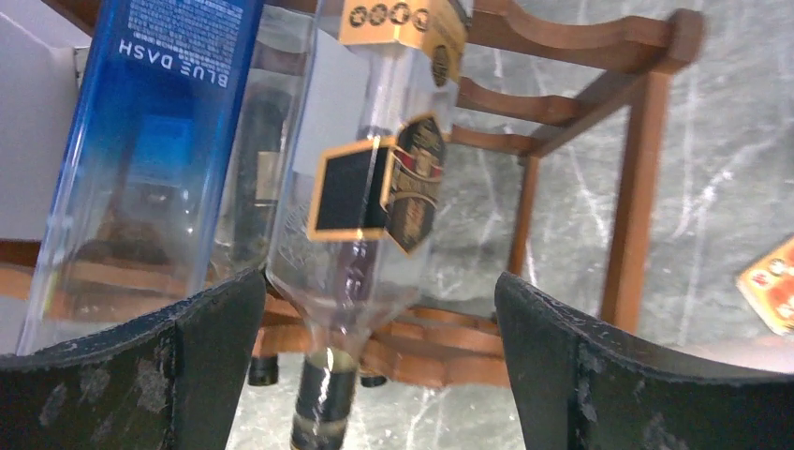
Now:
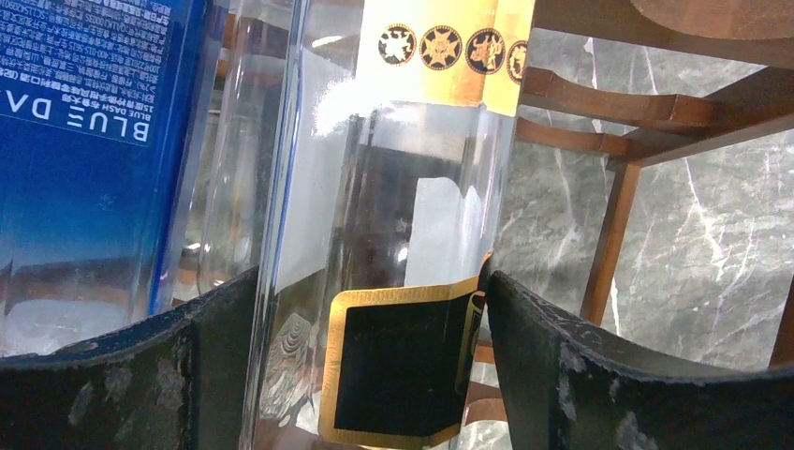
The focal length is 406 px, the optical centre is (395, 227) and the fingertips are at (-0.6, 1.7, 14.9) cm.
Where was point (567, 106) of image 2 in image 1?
[483, 105]
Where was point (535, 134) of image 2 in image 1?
[463, 137]
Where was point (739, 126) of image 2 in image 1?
[588, 113]
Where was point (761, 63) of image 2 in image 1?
[602, 67]
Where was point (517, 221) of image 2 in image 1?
[452, 207]
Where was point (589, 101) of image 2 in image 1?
[497, 102]
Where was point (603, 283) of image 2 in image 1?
[519, 253]
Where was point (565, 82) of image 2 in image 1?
[481, 88]
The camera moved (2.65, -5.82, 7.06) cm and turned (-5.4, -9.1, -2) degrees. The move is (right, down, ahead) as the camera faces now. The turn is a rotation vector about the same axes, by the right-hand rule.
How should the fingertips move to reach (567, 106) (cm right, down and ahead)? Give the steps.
Same point in image 1: (483, 105)
Lens distortion: small
With the camera's turn undone = (483, 105) rotated by (5.4, 9.1, 2) degrees = (563, 59)
Parallax in y = 59 - 106 = -47 px
Pixels from centre = 59 - 227 = -168 px
Depth = (focal length × move down - pixels from centre × move ahead) / parallax = (406 × (-5.82) - (-168) × 7.06) / (-47) = (-2362.92 - (-1186.08)) / (-47) = -1176.84 / (-47) = 25.0 cm
Right of the camera = (x - centre x) × depth / focal length = (567 - 395) × 25.0 / 406 = 10.6 cm
Down from the camera = (y - centre y) × depth / focal length = (106 - 227) × 25.0 / 406 = -7.5 cm
Offset = (right, down, depth) - fingertips = (10.6, -7.5, 25.0) - (-0.6, 1.7, 14.9) = (11.2, -9.2, 10.1) cm
Would closing now pinch that exact spot? no
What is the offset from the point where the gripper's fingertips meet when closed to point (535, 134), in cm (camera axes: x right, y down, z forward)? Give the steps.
Same point in image 1: (463, 137)
Lens distortion: small
With the camera's turn undone = (463, 137) rotated by (5.4, 9.1, 2) degrees = (539, 95)
Parallax in y = 95 - 134 = -39 px
Pixels from centre = 95 - 227 = -132 px
Depth = (focal length × move down - pixels from centre × move ahead) / parallax = (406 × (-5.82) - (-132) × 7.06) / (-39) = (-2362.92 - (-931.92)) / (-39) = -1431 / (-39) = 36.7 cm
Right of the camera = (x - centre x) × depth / focal length = (535 - 395) × 36.7 / 406 = 12.7 cm
Down from the camera = (y - centre y) × depth / focal length = (134 - 227) × 36.7 / 406 = -8.4 cm
Offset = (right, down, depth) - fingertips = (12.7, -8.4, 36.7) - (-0.6, 1.7, 14.9) = (13.3, -10.1, 21.8) cm
Would closing now pinch that exact spot? no
